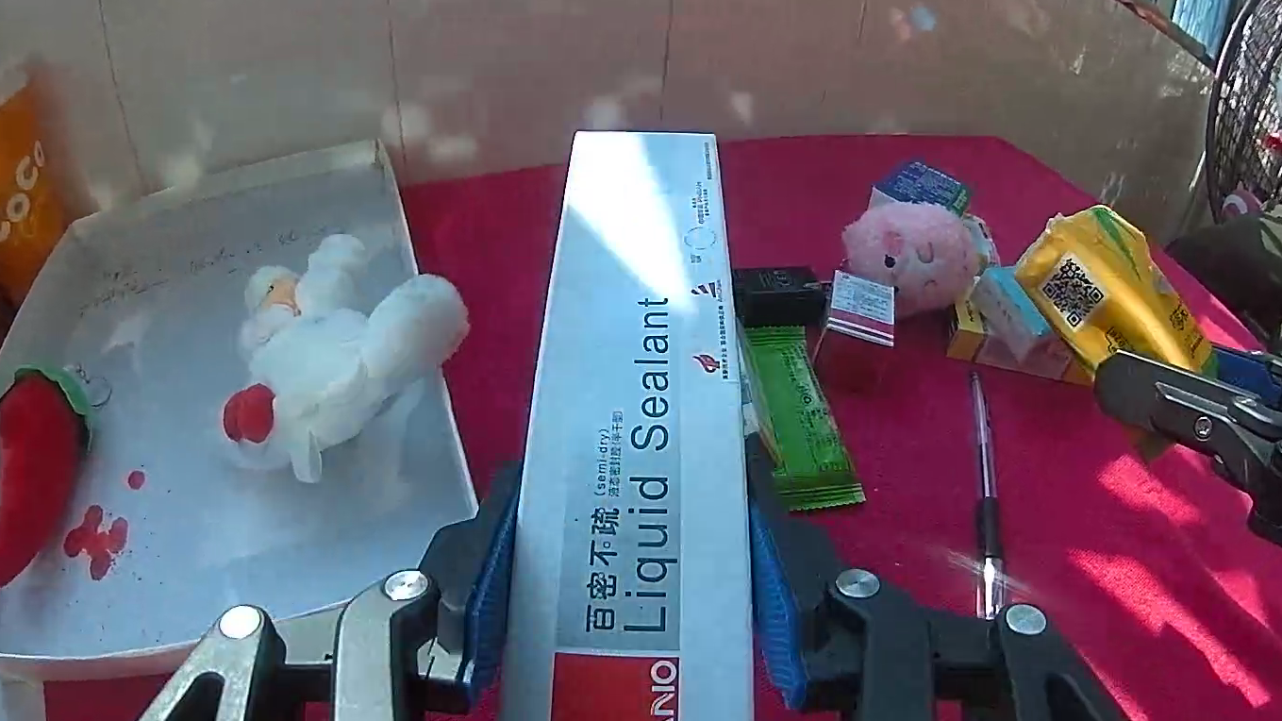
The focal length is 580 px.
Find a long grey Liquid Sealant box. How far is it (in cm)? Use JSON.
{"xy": [639, 420], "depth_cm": 11.1}
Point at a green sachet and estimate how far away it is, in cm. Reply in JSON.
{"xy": [794, 410], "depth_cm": 23.2}
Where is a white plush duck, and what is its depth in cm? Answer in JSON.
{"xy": [337, 343], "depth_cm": 17.9}
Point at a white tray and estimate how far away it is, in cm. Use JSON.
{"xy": [166, 589], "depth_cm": 15.0}
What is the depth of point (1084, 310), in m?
0.124
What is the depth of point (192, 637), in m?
0.140
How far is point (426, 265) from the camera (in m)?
0.313
